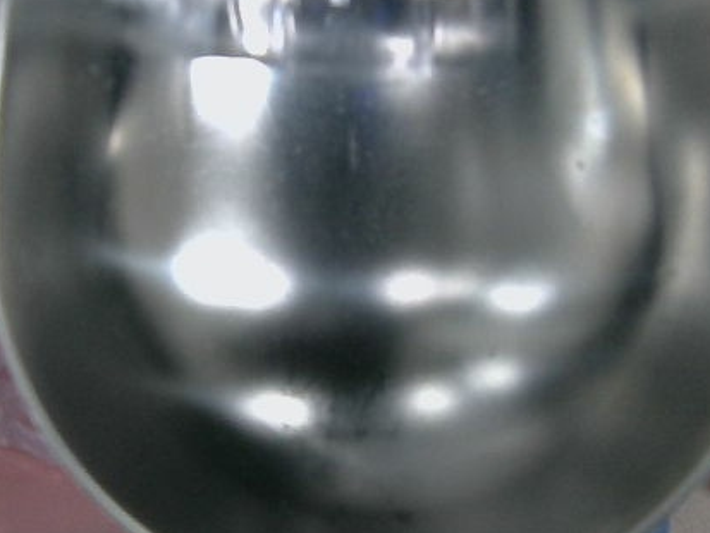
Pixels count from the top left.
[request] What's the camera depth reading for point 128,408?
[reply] It's 4.0 inches away.
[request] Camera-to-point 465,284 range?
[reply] 4.5 inches.
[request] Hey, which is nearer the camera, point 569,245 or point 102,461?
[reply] Closer: point 102,461
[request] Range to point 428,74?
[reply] 4.9 inches, roughly.
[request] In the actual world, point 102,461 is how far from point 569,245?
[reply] 2.8 inches or so.
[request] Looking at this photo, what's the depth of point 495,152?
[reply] About 4.8 inches from the camera.
